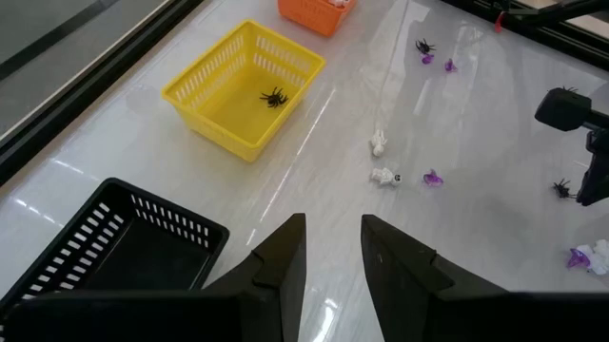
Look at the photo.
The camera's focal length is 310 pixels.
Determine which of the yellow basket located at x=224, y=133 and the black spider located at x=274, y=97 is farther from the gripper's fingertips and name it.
black spider

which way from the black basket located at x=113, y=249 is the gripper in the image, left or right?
right

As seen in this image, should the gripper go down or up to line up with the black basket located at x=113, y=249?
down

